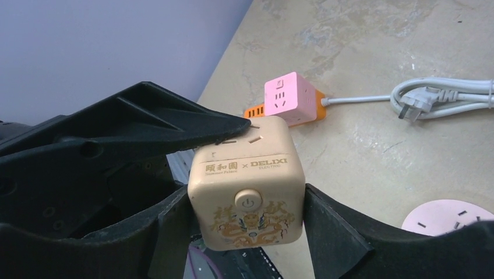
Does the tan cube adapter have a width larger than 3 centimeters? yep
